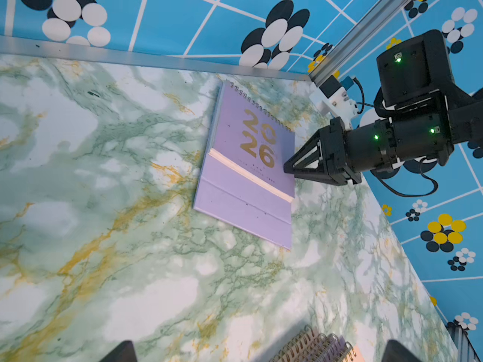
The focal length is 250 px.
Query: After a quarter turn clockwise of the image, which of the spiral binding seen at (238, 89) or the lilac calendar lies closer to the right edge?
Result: The spiral binding
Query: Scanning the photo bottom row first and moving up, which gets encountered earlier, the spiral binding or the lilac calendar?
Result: The lilac calendar
